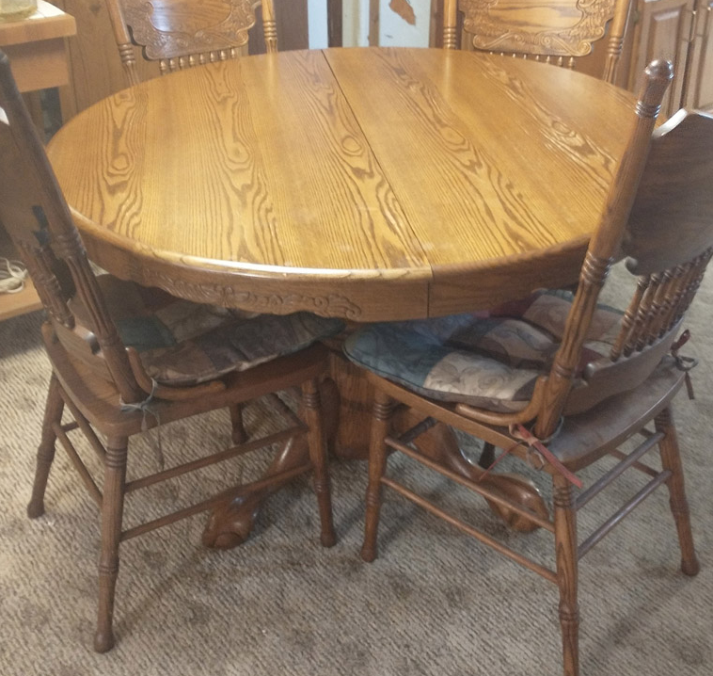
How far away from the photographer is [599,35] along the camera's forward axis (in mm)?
2121

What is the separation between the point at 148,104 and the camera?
5.97ft

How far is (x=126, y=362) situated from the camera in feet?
4.42

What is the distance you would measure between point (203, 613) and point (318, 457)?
351 millimetres

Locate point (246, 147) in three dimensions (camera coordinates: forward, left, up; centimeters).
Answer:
(159, 20, 35)

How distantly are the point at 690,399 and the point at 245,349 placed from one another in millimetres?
1197

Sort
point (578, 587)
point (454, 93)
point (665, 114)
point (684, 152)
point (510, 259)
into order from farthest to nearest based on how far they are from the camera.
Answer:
point (665, 114), point (454, 93), point (578, 587), point (510, 259), point (684, 152)

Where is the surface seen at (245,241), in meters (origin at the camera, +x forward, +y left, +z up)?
(1.28, 0.16, 0.14)

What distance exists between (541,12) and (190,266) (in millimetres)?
1367

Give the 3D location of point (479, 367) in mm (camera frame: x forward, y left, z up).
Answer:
(1433, -199, -48)

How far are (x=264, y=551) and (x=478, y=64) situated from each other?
46.7 inches

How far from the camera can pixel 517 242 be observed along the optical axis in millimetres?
1273

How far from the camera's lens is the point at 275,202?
1387mm

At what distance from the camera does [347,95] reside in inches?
72.5

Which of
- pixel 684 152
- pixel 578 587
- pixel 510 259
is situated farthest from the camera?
pixel 578 587

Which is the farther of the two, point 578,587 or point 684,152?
point 578,587

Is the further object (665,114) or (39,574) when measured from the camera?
(665,114)

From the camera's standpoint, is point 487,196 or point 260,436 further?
point 260,436

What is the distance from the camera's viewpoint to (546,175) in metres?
1.47

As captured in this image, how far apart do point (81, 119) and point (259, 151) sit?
432 millimetres

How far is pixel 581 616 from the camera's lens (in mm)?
1620

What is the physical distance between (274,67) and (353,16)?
204 cm

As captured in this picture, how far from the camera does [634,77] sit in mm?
3110
